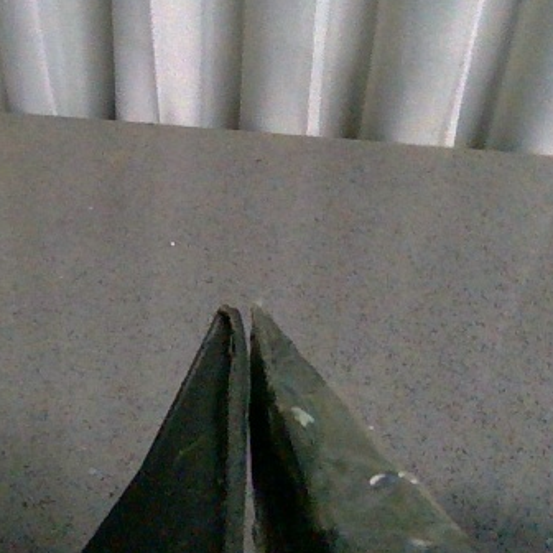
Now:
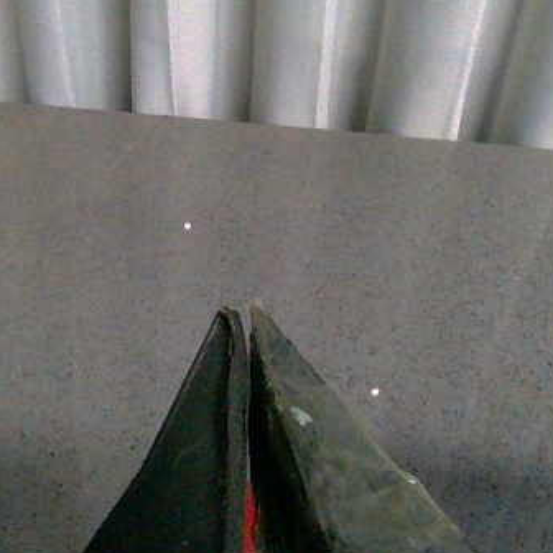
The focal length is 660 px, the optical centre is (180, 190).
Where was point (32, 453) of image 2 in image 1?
[3, 502]
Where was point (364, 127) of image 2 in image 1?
[357, 134]
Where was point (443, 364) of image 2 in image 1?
[443, 395]
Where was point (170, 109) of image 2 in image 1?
[155, 117]
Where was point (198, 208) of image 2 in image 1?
[184, 223]
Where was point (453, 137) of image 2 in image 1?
[449, 144]
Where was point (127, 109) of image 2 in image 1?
[111, 117]
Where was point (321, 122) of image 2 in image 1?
[313, 129]
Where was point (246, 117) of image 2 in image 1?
[234, 125]
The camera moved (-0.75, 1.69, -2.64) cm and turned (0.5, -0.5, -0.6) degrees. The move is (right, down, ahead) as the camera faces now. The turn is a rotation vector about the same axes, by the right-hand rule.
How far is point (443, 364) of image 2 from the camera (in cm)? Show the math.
Same point in image 1: (443, 395)
Lens distortion: small
With the camera's turn undone = (443, 395) rotated by (-0.5, 0.5, 0.6) degrees = (448, 405)
Disparity in y = 405 - 364 = 41 px
Pixels from centre = 405 - 190 = 215 px
Depth = (focal length * move down - pixels from centre * move ahead) / disparity = (660 * 1.69 - 215 * (-2.64)) / 41 = (1115.4 - (-567.6)) / 41 = 1683 / 41 = 41.0 cm
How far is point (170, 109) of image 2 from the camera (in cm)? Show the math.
Same point in image 1: (155, 117)
Lens distortion: small
With the camera's turn undone = (155, 117) rotated by (-0.5, 0.5, 0.6) degrees = (162, 123)
Disparity in y = 123 - 109 = 14 px
Pixels from centre = 123 - 190 = -67 px
Depth = (focal length * move down - pixels from centre * move ahead) / disparity = (660 * 1.69 - (-67) * (-2.64)) / 14 = (1115.4 - 176.88) / 14 = 938.52 / 14 = 67.0 cm
